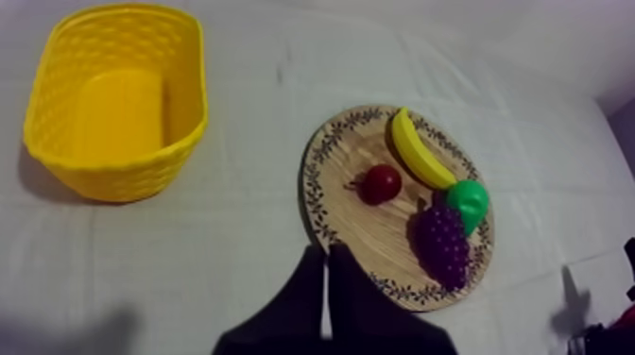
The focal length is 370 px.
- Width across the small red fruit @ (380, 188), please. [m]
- 0.059 m
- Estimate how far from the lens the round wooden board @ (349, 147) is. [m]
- 0.522 m
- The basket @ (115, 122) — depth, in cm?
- 41.5 cm
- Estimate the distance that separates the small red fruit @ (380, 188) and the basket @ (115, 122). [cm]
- 35.5 cm
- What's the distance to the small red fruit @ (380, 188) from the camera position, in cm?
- 47.0 cm
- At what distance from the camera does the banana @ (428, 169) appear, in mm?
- 520 mm
